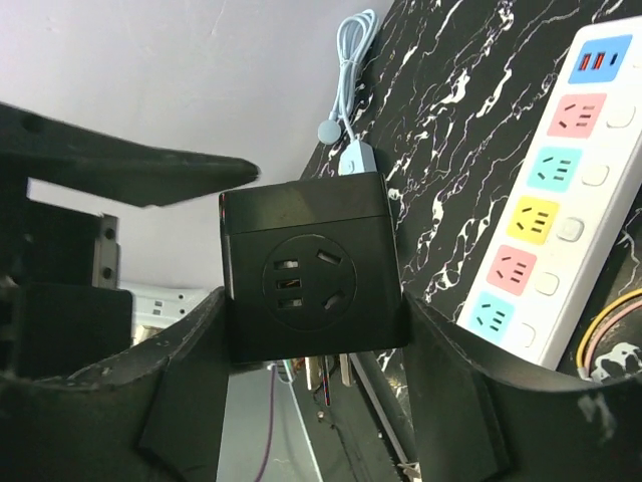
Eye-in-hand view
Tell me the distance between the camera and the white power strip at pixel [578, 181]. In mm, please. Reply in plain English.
Estimated at 282 mm.
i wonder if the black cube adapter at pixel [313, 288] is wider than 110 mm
No
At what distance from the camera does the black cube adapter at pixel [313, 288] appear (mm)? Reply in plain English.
127 mm or so.
